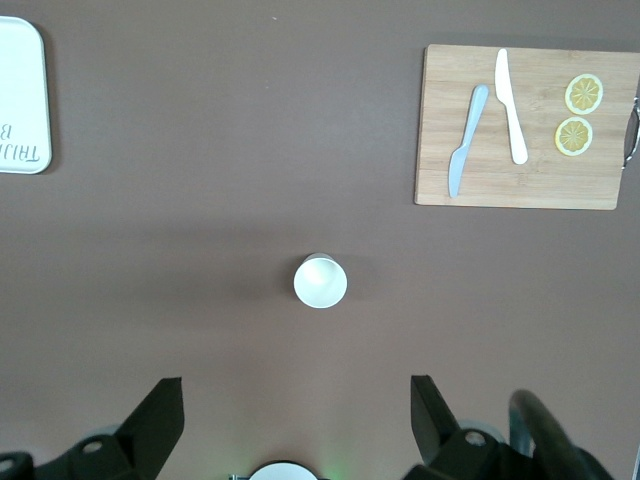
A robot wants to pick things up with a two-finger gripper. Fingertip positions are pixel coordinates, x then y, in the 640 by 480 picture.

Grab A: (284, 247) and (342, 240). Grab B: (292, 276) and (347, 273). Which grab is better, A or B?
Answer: B

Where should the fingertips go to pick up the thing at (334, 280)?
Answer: [[290, 278], [349, 274]]

